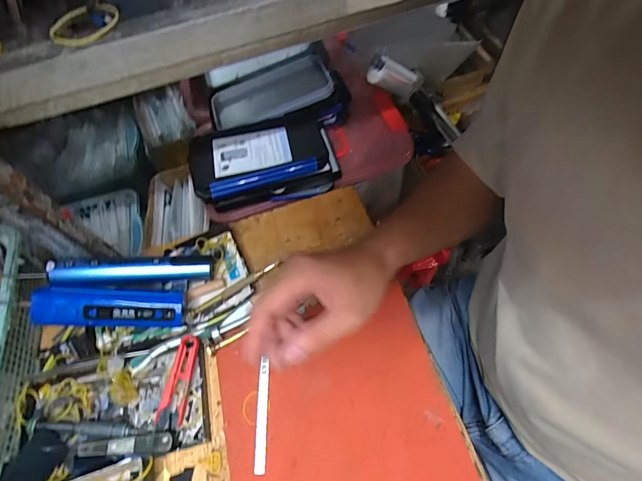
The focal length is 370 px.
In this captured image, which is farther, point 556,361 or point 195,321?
point 195,321

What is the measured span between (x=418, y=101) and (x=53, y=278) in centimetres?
56.5

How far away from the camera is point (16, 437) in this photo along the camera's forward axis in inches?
13.39

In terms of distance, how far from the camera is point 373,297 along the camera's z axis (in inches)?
11.62

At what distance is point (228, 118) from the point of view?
563mm

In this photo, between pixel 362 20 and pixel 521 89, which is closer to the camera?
pixel 521 89

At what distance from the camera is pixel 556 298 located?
30.0 cm

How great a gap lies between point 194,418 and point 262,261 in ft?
0.569

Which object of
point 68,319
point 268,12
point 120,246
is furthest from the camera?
point 120,246

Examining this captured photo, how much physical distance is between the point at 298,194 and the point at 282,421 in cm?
28.7

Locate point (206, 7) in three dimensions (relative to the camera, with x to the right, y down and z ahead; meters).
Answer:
(-0.085, -0.173, 0.285)

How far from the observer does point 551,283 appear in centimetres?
29.9

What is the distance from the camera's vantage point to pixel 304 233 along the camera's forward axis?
0.443 metres

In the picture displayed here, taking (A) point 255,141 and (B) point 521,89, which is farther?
(A) point 255,141

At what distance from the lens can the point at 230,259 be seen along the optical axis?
43.3 cm

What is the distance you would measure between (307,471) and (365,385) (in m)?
0.088

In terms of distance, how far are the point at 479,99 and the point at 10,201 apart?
69.1 centimetres

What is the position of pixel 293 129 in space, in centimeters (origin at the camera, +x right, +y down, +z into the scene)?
(-3.8, -15.3, 51.7)

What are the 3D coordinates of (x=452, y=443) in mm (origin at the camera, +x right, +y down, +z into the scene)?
(114, 176, 305)

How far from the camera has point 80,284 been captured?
37.9 cm

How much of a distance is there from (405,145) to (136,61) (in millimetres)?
348

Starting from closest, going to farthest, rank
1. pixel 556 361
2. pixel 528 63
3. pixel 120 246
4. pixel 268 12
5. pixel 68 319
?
pixel 528 63
pixel 268 12
pixel 556 361
pixel 68 319
pixel 120 246

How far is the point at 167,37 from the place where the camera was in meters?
0.278
